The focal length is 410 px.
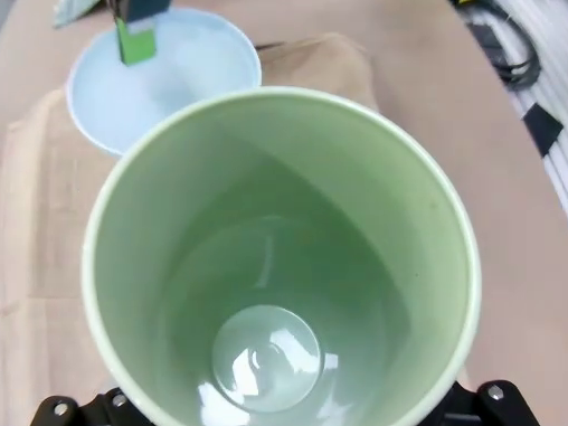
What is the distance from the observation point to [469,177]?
0.318 m

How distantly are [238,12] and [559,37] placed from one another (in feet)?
2.074

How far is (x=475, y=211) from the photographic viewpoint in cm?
30.5

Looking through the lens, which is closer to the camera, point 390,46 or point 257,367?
point 257,367

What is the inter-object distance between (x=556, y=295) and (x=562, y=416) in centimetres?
9.9

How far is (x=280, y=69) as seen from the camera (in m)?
0.353

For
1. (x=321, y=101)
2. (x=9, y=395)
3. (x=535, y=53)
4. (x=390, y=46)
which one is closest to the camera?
(x=321, y=101)

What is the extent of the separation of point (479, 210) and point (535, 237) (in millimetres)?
56

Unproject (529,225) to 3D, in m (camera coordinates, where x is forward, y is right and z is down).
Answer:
(0.298, 0.205, 0.010)

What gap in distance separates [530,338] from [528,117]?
38.0 cm

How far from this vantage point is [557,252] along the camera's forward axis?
28.6 centimetres

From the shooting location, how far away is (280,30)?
0.398m

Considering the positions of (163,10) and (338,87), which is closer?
(163,10)

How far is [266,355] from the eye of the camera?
0.184 meters

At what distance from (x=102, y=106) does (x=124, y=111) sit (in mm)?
16

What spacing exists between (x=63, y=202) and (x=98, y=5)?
29.6cm

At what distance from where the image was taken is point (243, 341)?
0.613 ft

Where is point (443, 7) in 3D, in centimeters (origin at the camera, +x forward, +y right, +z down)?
(41.8, 18.8, -24.8)

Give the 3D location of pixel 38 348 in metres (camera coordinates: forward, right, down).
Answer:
(0.260, -0.190, 0.102)

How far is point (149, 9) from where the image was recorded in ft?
0.615

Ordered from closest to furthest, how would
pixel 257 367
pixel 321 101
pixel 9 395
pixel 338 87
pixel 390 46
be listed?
pixel 321 101, pixel 257 367, pixel 9 395, pixel 338 87, pixel 390 46

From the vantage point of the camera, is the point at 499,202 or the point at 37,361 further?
the point at 499,202

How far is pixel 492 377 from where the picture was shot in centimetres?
24.8
